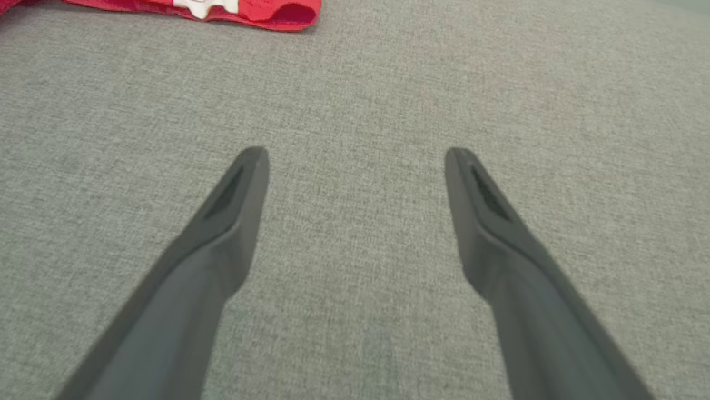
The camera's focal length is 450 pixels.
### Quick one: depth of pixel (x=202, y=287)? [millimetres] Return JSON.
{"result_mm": 74}

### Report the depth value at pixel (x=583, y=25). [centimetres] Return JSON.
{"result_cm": 29.9}

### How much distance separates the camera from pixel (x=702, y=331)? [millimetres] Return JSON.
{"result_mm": 170}

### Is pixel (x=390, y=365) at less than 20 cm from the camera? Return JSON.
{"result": true}

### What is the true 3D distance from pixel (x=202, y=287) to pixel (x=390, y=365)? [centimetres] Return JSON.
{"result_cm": 9.1}

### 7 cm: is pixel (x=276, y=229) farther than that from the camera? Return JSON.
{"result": true}

